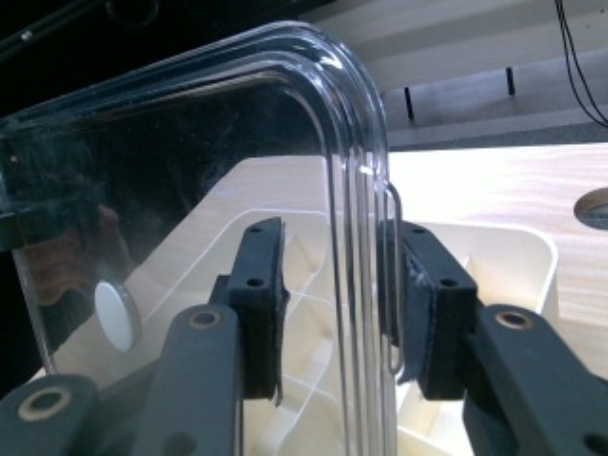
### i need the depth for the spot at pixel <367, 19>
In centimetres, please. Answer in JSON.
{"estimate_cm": 148.9}

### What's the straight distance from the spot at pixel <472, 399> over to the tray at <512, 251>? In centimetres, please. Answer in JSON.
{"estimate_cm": 21.4}

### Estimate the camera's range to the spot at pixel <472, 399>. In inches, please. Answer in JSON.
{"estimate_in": 2.8}

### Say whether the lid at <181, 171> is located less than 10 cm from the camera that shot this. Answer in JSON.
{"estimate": false}

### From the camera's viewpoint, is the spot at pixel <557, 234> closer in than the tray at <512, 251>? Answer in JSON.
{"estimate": false}

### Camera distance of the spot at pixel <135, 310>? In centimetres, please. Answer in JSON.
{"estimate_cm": 23.0}

